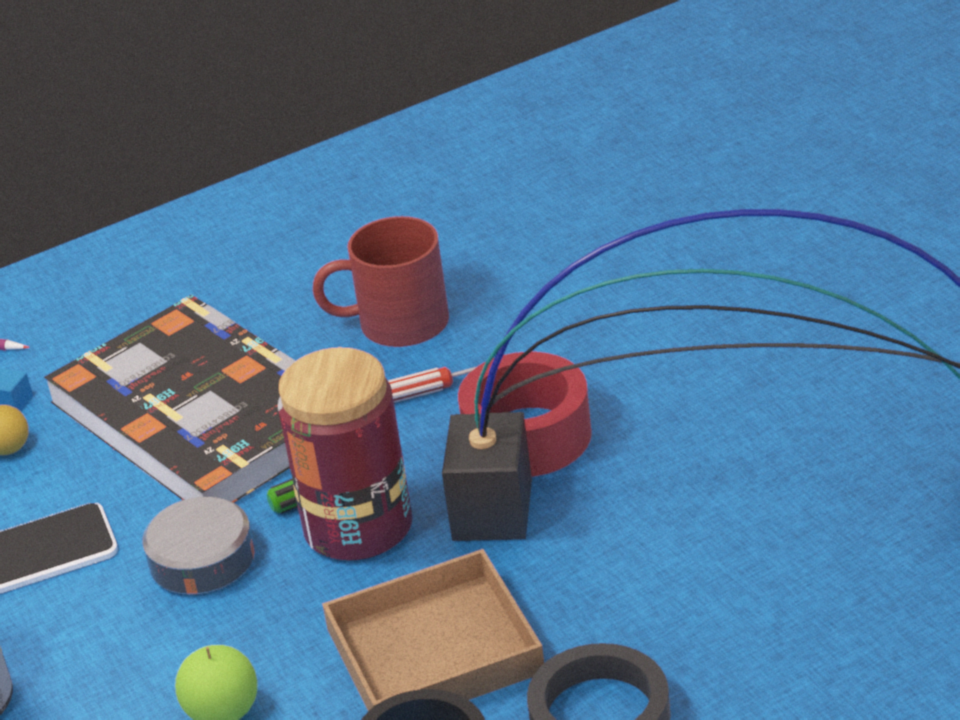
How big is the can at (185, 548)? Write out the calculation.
Actual size ≈ 8.3 cm
Opposite edges: (146, 558), (250, 532)
Size in pixels = √((250 - 146)² + (558 - 532)²) = 107 px
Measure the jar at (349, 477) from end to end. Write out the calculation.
Actual size ≈ 16.8 cm
Opposite edges: (324, 349), (366, 558)
Size in pixels = √((366 - 324)² + (558 - 349)²) = 213 px
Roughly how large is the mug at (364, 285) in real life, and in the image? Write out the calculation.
Actual size ≈ 11.6 cm
Opposite edges: (313, 293), (443, 275)
Size in pixels = √((443 - 313)² + (293 - 275)²) = 131 px
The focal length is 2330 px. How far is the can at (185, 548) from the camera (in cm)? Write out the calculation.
Distance = focal length × actual size / size in pixels = 2330 × 8.3 / 107 = 180.7 cm
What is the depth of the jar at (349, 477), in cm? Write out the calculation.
Distance = focal length × actual size / size in pixels = 2330 × 16.8 / 213 = 183.8 cm
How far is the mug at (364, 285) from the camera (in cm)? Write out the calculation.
Distance = focal length × actual size / size in pixels = 2330 × 11.6 / 131 = 206.3 cm
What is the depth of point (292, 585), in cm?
181.8
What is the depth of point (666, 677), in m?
1.69
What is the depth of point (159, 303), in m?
2.15
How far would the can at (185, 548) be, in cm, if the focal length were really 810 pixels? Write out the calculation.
Distance = focal length × actual size / size in pixels = 810 × 8.3 / 107 = 62.8 cm
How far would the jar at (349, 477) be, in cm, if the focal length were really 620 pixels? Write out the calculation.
Distance = focal length × actual size / size in pixels = 620 × 16.8 / 213 = 48.9 cm
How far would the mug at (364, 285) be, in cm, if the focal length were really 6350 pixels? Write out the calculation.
Distance = focal length × actual size / size in pixels = 6350 × 11.6 / 131 = 562.3 cm
